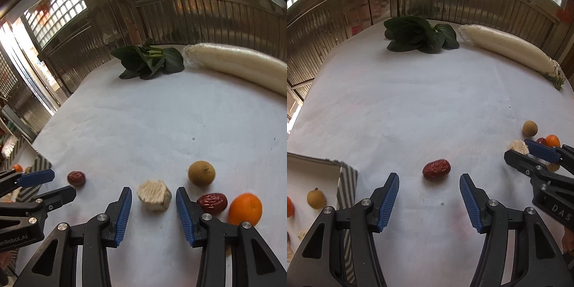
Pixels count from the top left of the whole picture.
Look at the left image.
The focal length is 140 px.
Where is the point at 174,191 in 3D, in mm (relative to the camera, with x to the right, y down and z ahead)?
(30, 46, 123)

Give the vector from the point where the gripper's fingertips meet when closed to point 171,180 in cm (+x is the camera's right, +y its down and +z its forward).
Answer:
(1.9, -1.2, 0.6)

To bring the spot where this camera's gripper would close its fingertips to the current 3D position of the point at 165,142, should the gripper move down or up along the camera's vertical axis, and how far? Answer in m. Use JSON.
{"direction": "up", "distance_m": 0.050}

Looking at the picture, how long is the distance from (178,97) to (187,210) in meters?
0.17

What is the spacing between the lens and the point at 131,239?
0.348ft

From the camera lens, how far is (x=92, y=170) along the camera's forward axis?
169 mm

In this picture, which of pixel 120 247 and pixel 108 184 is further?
pixel 108 184

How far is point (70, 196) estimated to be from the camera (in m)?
0.12

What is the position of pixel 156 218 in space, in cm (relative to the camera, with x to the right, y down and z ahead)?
(1.1, 6.9, 11.3)

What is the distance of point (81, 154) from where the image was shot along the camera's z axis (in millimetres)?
193

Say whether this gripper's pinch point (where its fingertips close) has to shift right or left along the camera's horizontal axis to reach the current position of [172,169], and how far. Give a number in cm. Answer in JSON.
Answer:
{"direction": "right", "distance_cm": 2.1}

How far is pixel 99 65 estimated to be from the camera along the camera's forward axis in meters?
0.63

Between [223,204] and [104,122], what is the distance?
0.20m

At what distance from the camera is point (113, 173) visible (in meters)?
0.16

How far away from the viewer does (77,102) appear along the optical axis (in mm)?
320

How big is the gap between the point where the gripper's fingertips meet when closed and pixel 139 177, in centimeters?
2.6

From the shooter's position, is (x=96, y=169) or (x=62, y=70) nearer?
(x=96, y=169)

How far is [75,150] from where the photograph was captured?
0.20m

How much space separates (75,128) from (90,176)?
0.12 m

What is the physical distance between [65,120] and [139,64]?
0.715 feet

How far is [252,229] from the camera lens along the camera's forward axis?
4.9 centimetres

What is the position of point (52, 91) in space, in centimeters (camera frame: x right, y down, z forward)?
(-128.6, -76.5, 150.7)

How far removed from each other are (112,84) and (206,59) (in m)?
0.22

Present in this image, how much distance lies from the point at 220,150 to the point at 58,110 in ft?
1.37

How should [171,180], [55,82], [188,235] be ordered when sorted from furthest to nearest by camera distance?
1. [55,82]
2. [171,180]
3. [188,235]

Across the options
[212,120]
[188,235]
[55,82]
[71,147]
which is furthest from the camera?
[55,82]

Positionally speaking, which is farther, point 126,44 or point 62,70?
point 62,70
